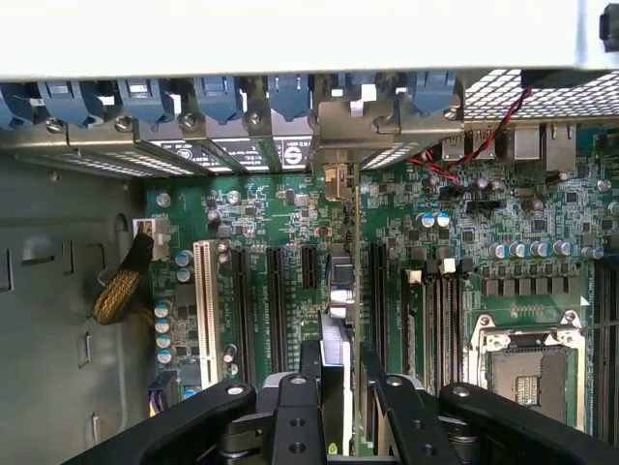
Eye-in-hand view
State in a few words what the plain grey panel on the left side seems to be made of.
Sheet metal.
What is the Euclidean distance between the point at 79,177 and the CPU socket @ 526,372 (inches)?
10.7 inches
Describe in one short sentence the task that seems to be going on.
A gripper is handling an expansion card inside an open computer case.
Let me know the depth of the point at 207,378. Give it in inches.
8.7 inches
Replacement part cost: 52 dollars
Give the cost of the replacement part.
52 dollars
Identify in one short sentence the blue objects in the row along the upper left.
They are blue clips or latches along the expansion slots.
